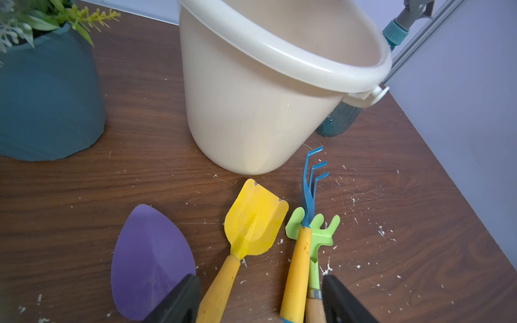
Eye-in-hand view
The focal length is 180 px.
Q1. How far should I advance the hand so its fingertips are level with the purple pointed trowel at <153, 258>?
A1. roughly 7 centimetres

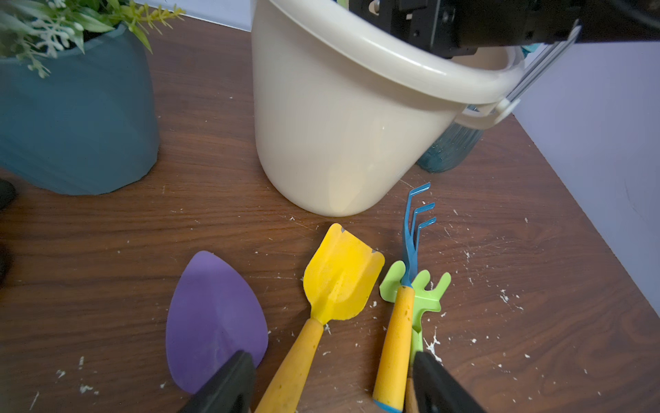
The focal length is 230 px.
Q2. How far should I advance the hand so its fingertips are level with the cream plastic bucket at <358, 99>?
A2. roughly 9 centimetres

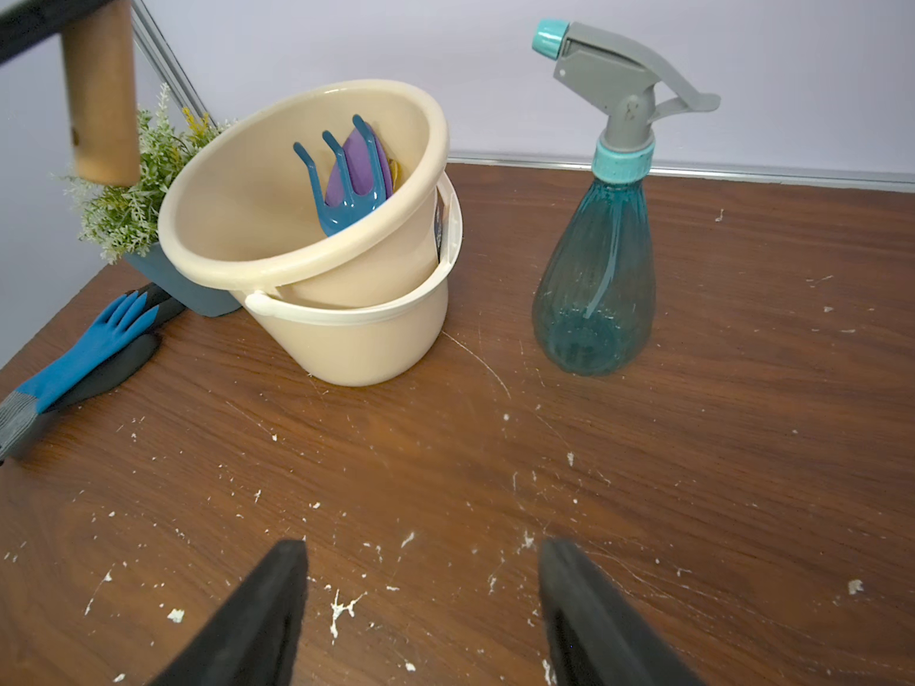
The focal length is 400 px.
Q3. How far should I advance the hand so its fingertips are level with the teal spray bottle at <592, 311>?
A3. roughly 20 centimetres

